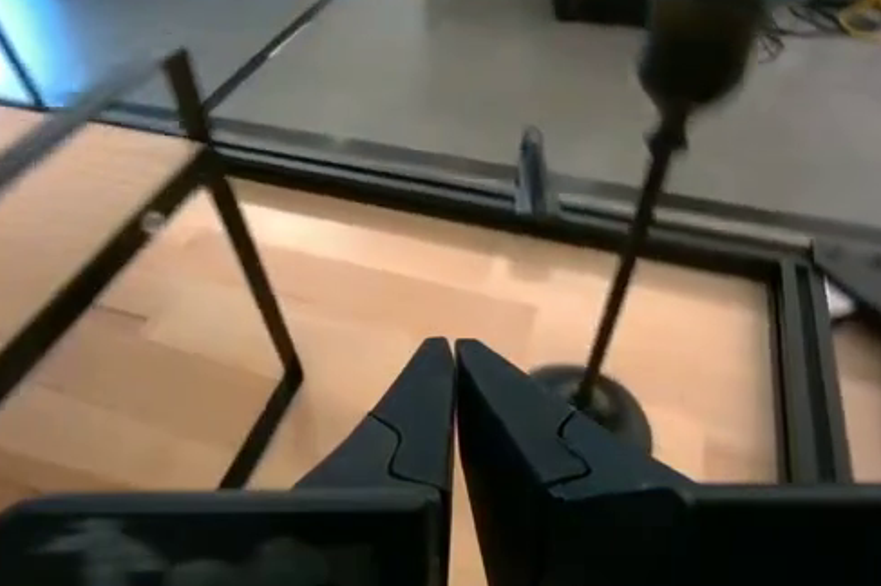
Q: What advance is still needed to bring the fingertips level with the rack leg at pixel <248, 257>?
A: About 129 millimetres along the axis.
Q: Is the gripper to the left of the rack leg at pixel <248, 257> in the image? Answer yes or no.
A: no
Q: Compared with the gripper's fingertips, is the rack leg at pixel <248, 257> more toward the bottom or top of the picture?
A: The rack leg at pixel <248, 257> is closer to the top edge than the gripper's fingertips.
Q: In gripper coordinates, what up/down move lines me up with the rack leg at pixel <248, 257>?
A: The gripper should go 23 millimetres down.
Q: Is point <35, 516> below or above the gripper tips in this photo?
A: In the photo, point <35, 516> is below the gripper tips.
